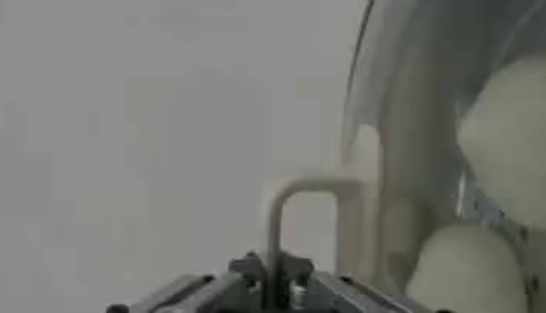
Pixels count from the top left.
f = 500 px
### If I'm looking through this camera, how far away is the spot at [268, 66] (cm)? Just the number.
50.4

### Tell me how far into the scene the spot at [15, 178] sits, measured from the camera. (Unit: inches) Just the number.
18.9

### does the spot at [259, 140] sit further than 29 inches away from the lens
no

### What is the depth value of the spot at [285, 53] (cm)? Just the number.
50.4

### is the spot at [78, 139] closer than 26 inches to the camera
yes

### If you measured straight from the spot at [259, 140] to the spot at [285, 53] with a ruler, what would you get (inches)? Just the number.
3.6

